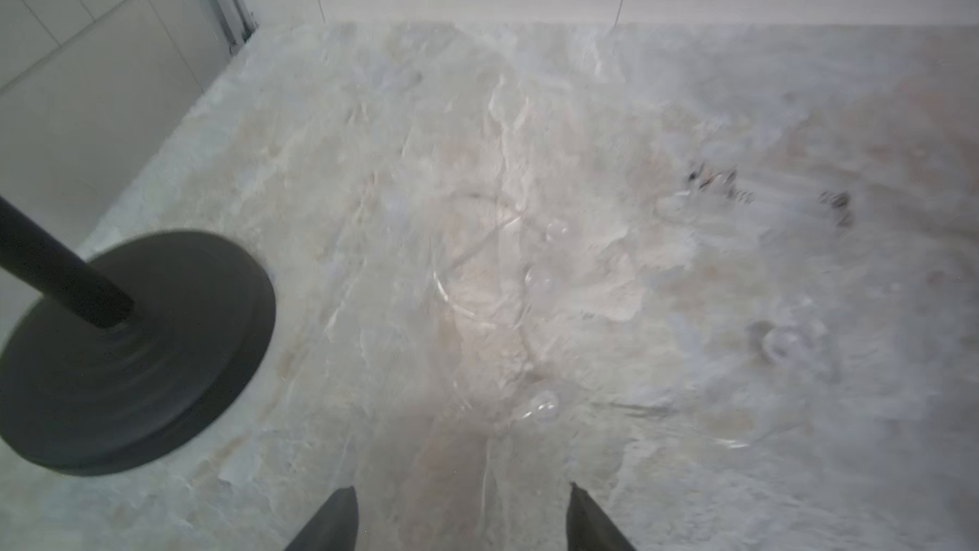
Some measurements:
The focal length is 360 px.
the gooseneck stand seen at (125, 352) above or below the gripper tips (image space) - above
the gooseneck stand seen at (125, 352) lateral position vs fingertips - 14.9 cm to the left
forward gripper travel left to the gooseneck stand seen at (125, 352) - 7.0 cm
